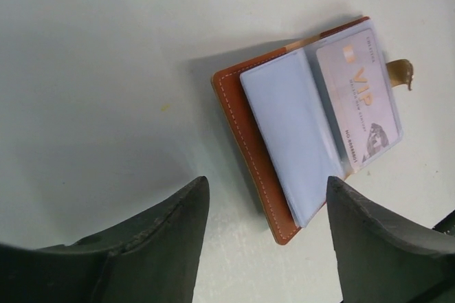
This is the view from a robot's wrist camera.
Input: Does steering the gripper right carry it away from the leather cover located at (x=227, y=85)? (Y/N)
Output: Y
Input: which way does the leather cover located at (x=227, y=85) need to move to get to the white VIP card? left or right?
Output: Right
Input: Picture the gripper moving 6cm forward the way it points: would its fingertips end up short of the white VIP card? (Y/N)
Output: Y
